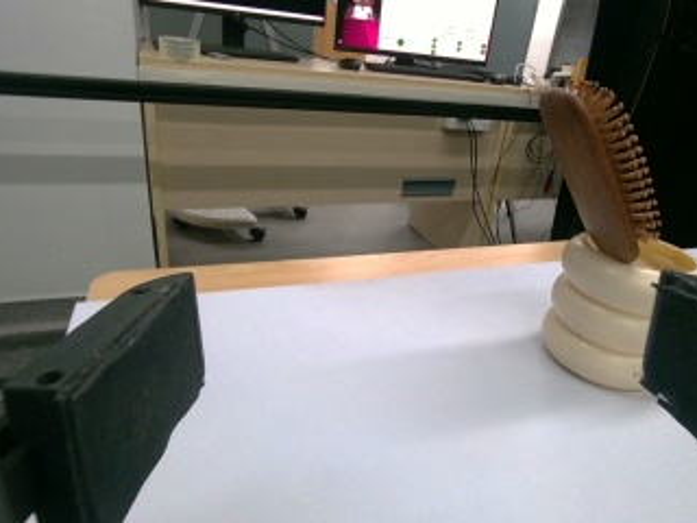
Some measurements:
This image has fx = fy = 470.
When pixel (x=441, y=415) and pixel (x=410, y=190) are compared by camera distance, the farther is pixel (x=410, y=190).
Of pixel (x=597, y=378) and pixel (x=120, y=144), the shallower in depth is pixel (x=597, y=378).
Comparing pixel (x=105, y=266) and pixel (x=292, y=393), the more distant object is pixel (x=105, y=266).
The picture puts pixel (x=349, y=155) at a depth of 5.0 ft.
